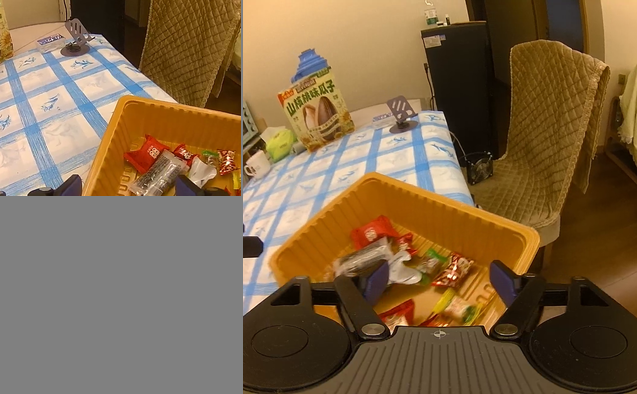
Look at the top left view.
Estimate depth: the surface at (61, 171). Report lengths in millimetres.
Estimated at 320 millimetres.
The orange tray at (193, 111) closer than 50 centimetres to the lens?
yes
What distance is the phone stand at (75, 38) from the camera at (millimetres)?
Close to 587 millimetres.
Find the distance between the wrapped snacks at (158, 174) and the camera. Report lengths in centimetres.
Its depth is about 28.9 centimetres.
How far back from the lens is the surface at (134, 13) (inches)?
Maybe 114.9 inches.
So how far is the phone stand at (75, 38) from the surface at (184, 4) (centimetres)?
My estimate is 48.1 centimetres.
